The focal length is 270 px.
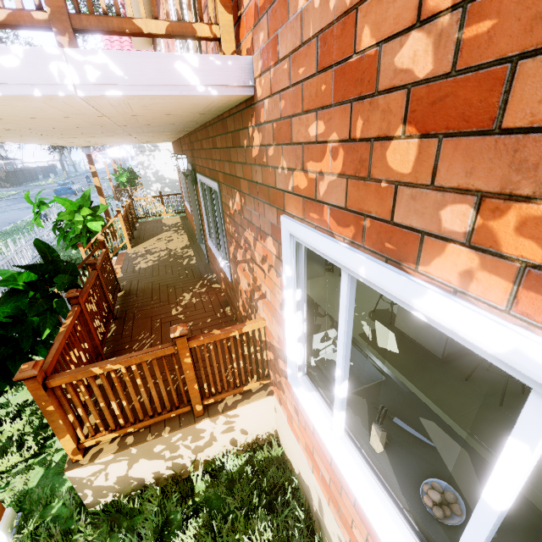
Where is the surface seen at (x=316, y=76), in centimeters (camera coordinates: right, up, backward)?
(19, 80, -111)

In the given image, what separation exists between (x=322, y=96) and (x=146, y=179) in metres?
19.1

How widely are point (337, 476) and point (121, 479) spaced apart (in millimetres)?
2233

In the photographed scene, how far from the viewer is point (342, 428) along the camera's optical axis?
1.67 meters

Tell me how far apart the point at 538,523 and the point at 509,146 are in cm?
174

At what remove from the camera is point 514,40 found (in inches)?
20.3

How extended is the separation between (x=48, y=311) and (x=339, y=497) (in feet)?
12.1

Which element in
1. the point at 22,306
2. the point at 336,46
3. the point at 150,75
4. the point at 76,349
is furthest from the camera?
the point at 22,306

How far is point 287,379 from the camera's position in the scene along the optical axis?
7.84ft

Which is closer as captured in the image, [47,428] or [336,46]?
[336,46]

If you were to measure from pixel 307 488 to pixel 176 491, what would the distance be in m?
1.43

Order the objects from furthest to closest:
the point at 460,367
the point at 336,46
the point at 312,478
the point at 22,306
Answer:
1. the point at 22,306
2. the point at 460,367
3. the point at 312,478
4. the point at 336,46

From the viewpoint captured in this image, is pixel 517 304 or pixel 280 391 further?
pixel 280 391

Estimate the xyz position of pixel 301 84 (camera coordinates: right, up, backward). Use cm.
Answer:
(14, 84, -122)

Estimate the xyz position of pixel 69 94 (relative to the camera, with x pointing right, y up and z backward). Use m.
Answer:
(-1.07, 0.93, -1.43)

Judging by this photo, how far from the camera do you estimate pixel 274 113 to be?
154 centimetres

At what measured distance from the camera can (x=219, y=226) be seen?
423 centimetres

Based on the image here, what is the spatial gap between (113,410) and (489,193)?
11.9ft

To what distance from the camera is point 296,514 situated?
244 cm

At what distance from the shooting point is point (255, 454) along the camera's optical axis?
2.96 m

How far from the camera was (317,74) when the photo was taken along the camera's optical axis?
110cm

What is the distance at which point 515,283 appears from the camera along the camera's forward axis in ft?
1.96

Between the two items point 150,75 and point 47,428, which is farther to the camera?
point 47,428
